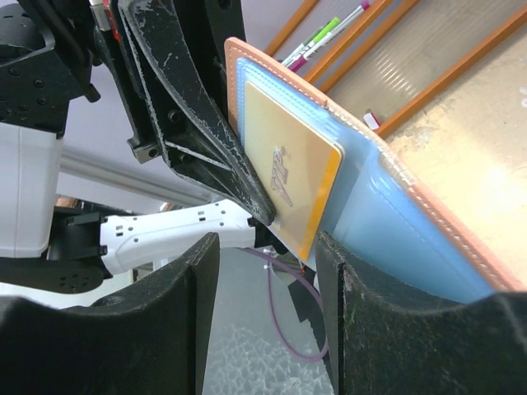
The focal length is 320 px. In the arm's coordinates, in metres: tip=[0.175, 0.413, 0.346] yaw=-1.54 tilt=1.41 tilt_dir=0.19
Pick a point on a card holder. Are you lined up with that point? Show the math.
Card holder: at (381, 213)
Going straight down, the gripper lands at: (483, 304)
Gap right in the picture ≈ 0.059 m, after correcting for the viewing angle (in raw pixels, the point is left of the landing spot)
Gap up in the picture ≈ -0.008 m, after correcting for the viewing angle (in raw pixels, the point is above the landing spot)
Picture right, in the arm's axes = (cos(yaw), sin(yaw)) = (cos(-1.54), sin(-1.54)) = (0.031, -1.000)
Picture up, in the arm's axes = (-sin(yaw), cos(yaw)) = (1.000, 0.031)
Move = gap right × picture right + gap up × picture up = 0.059 × (0.031, -1.000) + (-0.008) × (1.000, 0.031) = (-0.006, -0.059) m
Target = tip + move = (0.175, 0.413) + (-0.006, -0.059) = (0.169, 0.354) m
Length of the move = √((-0.006)² + (-0.059)²) = 0.059 m
Lined up (within 0.02 m)? 0.059 ≥ 0.02, so no
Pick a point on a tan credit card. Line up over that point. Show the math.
Tan credit card: at (295, 162)
Going straight down, the gripper lands at: (483, 304)
Gap right in the picture ≈ 0.029 m, after correcting for the viewing angle (in raw pixels, the point is left of the landing spot)
Gap up in the picture ≈ 0.023 m
Picture right, in the arm's axes = (cos(yaw), sin(yaw)) = (cos(-1.54), sin(-1.54)) = (0.031, -1.000)
Picture up, in the arm's axes = (-sin(yaw), cos(yaw)) = (1.000, 0.031)
Move = gap right × picture right + gap up × picture up = 0.029 × (0.031, -1.000) + 0.023 × (1.000, 0.031) = (0.024, -0.028) m
Target = tip + move = (0.175, 0.413) + (0.024, -0.028) = (0.199, 0.385) m
Length of the move = √(0.024² + (-0.028)²) = 0.037 m
Already lined up (within 0.02 m)? 0.037 ≥ 0.02, so no
